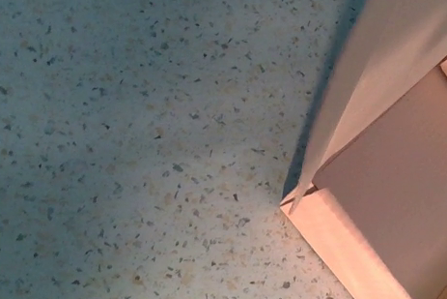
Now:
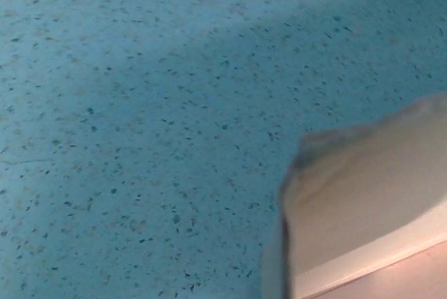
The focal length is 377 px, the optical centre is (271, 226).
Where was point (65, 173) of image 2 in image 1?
out of view
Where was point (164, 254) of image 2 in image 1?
out of view
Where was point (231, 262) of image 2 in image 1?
[25, 40]
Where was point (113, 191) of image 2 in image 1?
out of view
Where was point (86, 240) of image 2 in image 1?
out of view
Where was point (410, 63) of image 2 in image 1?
out of view
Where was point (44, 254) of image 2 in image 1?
out of view
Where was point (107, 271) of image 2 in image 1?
out of view
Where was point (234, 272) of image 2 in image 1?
[28, 53]
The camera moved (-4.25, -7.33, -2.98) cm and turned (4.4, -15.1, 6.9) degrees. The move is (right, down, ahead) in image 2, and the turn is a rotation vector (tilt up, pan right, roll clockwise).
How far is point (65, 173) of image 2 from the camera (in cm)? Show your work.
In image 1: out of view, so can't triangulate
Depth by eye ≈ 21.2 cm
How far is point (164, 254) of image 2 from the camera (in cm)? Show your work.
In image 1: out of view, so can't triangulate
Depth by eye ≈ 20.7 cm
